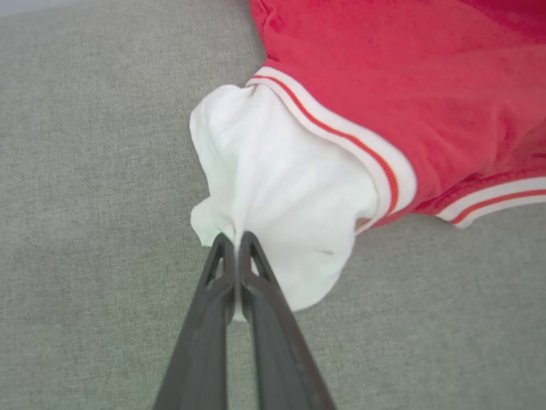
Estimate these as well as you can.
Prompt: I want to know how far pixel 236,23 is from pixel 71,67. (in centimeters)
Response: 12.3

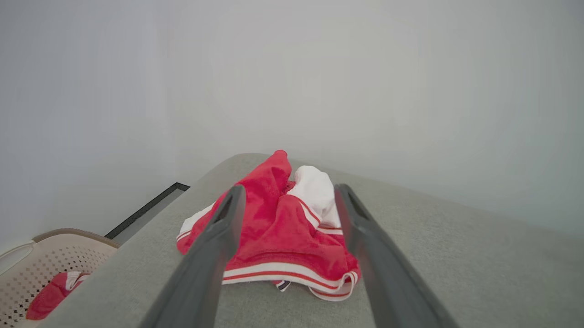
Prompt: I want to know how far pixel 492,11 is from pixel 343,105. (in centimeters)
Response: 31.3

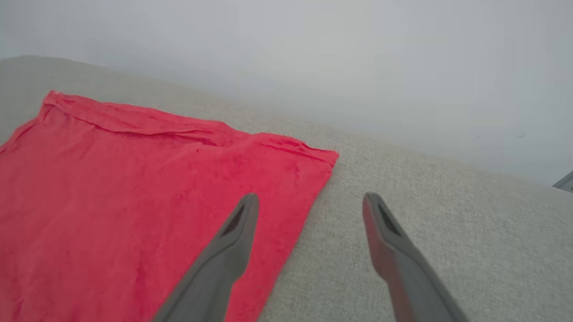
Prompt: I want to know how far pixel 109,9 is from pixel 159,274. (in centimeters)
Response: 44.5

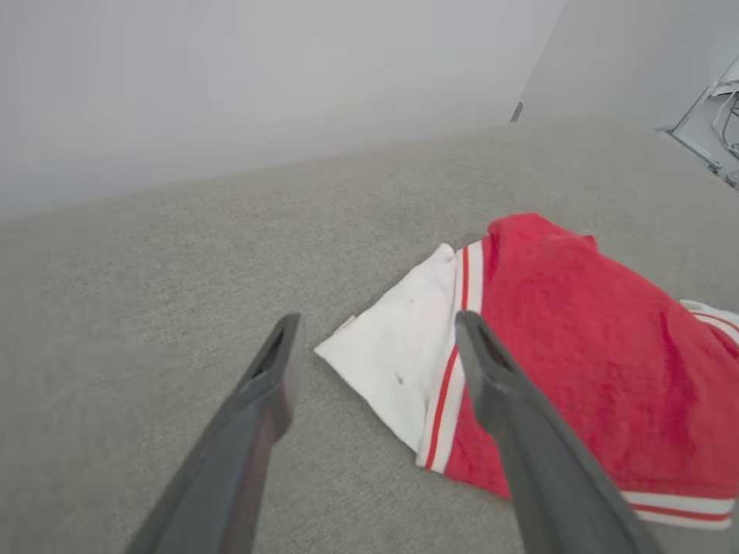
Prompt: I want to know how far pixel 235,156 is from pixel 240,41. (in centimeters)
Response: 13.1

